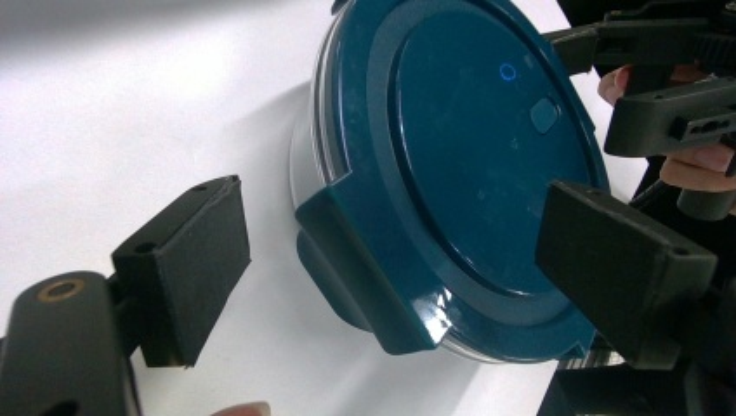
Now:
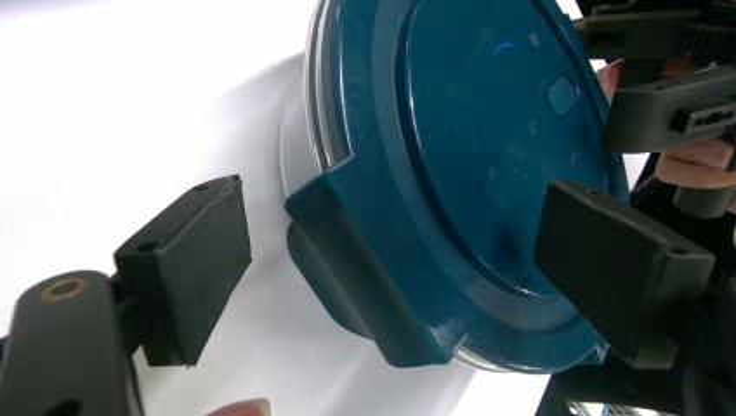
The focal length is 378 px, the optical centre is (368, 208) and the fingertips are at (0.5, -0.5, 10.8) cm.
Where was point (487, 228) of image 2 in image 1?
[473, 235]
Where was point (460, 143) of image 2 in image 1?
[447, 161]
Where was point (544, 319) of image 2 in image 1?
[528, 316]
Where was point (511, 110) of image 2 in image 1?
[494, 133]
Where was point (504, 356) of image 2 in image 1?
[488, 344]
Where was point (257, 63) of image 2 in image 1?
[268, 92]
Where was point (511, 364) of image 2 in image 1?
[497, 354]
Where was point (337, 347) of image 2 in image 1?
[345, 346]
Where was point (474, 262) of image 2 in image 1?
[462, 264]
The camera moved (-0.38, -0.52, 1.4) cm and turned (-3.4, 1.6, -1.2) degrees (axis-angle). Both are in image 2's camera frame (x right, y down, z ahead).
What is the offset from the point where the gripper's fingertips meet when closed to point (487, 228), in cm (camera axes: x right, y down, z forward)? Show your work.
In image 1: (473, 235)
Lens distortion: small
Without the rotation = (473, 235) rotated by (3.4, -1.6, 1.2) degrees = (461, 214)
Shift in x = 461 - 487 = -26 px
Pixels from centre = 461 - 368 = 93 px
Depth = (focal length · move right - pixels from centre · move ahead) / shift = (378 · (-0.38) - 93 · 1.4) / (-26) = (-143.64 - 130.2) / (-26) = -273.84 / (-26) = 10.5 cm
Right of the camera = (x - centre x) · depth / focal length = (487 - 368) · 10.5 / 378 = 3.3 cm
Down from the camera = (y - centre y) · depth / focal length = (228 - 208) · 10.5 / 378 = 0.6 cm
From the fingertips = (right, down, depth) - fingertips = (3.3, 0.6, 10.5) - (0.5, -0.5, 10.8) = (2.8, 1.1, -0.3) cm
Between the fingers? maybe
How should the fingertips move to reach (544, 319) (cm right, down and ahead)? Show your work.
In image 1: (528, 316)
Lens distortion: small
Without the rotation = (528, 316) rotated by (3.4, -1.6, 1.2) degrees = (511, 294)
Shift in x = 511 - 544 = -33 px
Pixels from centre = 511 - 368 = 143 px
Depth = (focal length · move right - pixels from centre · move ahead) / shift = (378 · (-0.38) - 143 · 1.4) / (-33) = (-143.64 - 200.2) / (-33) = -343.84 / (-33) = 10.4 cm
Right of the camera = (x - centre x) · depth / focal length = (544 - 368) · 10.4 / 378 = 4.8 cm
Down from the camera = (y - centre y) · depth / focal length = (319 - 208) · 10.4 / 378 = 3.1 cm
From the fingertips = (right, down, depth) - fingertips = (4.8, 3.1, 10.4) - (0.5, -0.5, 10.8) = (4.3, 3.6, -0.4) cm
Between the fingers? no
